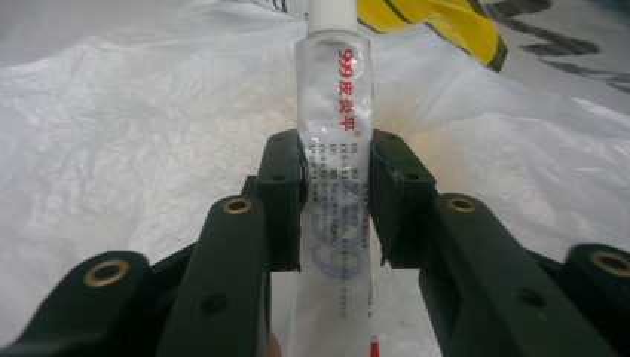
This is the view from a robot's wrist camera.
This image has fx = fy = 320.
I'd like the distance from the camera to pixel (327, 174).
a. 14.2cm
b. 9.7cm
c. 6.6cm
d. 20.9cm
b
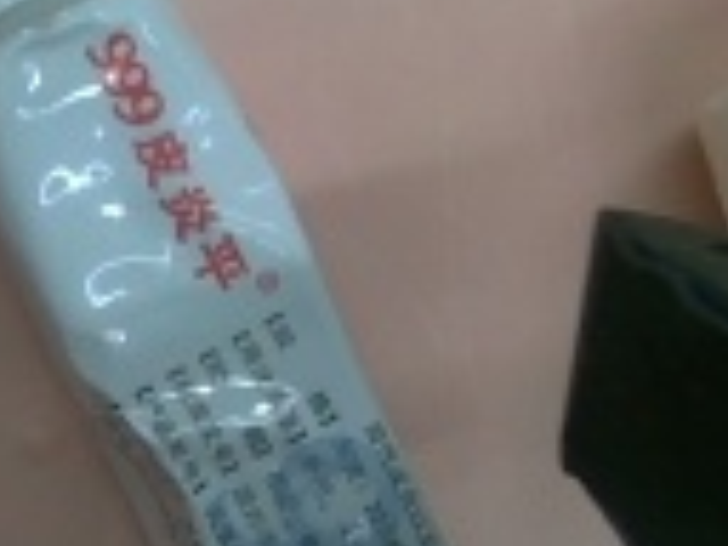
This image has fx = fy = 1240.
I'd like the distance from the camera to pixel (349, 383).
a. 27.7cm
b. 10.1cm
c. 16.7cm
d. 45.9cm
b
